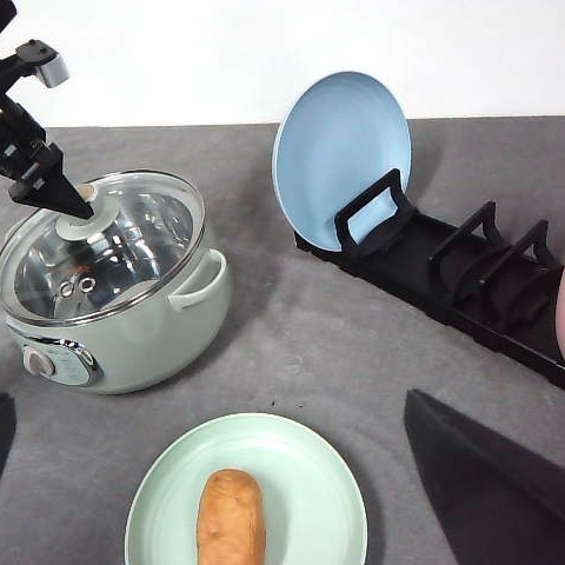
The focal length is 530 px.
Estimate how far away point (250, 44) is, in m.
0.858
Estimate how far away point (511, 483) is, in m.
0.083
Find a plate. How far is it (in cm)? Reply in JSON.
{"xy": [343, 135], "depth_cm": 62.9}
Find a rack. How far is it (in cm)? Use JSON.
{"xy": [416, 271], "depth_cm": 59.9}
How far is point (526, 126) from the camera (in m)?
0.741
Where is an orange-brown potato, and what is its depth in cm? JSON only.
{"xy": [230, 514], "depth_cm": 41.5}
